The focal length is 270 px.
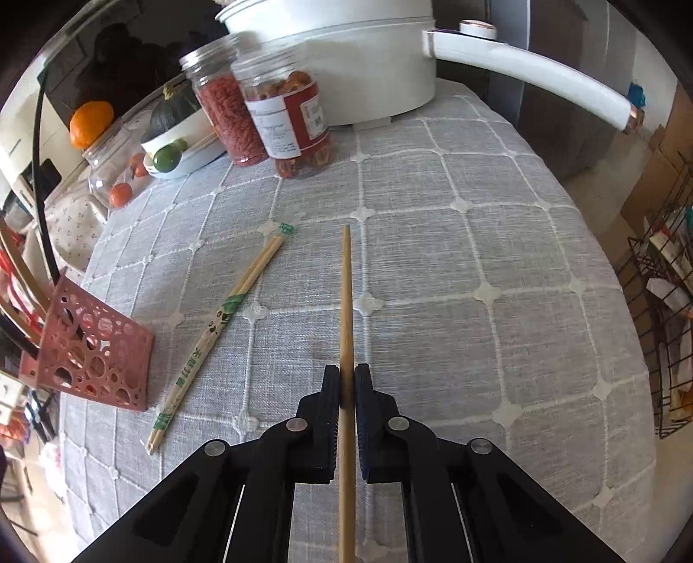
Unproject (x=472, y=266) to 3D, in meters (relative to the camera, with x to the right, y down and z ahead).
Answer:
(0.077, -0.024, 0.151)

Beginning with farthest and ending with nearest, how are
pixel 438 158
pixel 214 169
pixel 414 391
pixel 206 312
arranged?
pixel 214 169
pixel 438 158
pixel 206 312
pixel 414 391

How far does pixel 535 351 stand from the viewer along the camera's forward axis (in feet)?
0.398

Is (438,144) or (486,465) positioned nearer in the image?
(486,465)

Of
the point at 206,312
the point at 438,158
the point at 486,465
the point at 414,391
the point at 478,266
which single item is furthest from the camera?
the point at 438,158

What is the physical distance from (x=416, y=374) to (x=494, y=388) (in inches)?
1.73

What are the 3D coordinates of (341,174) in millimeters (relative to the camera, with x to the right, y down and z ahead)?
(-6, -109, 206)

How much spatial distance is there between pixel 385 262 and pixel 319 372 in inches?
3.04

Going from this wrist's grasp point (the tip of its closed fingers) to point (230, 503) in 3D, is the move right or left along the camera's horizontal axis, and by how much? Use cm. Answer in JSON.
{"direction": "left", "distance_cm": 3.4}

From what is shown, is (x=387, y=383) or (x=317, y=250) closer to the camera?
(x=387, y=383)

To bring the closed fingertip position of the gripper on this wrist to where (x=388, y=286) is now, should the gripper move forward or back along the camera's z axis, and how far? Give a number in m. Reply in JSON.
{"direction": "forward", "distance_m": 0.027}

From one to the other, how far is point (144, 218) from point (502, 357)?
389mm

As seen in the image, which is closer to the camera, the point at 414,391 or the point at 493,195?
the point at 414,391

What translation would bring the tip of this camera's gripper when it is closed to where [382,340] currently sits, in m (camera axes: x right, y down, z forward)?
(0.017, -0.017, 0.014)

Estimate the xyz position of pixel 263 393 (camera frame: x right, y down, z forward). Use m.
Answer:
(-0.049, 0.051, 0.142)

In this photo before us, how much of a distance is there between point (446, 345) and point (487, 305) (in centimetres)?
3.5

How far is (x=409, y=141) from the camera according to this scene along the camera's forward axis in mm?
211

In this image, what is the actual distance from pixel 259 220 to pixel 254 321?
0.088m

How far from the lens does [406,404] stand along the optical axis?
0.414 feet

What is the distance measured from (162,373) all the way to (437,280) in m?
0.202

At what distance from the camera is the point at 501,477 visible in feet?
0.171

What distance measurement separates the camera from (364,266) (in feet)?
0.541

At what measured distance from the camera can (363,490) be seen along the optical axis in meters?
0.110

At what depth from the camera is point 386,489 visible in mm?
109

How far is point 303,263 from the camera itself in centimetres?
17.4

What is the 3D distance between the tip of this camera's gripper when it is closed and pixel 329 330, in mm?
33

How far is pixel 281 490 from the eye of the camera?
2.02 inches
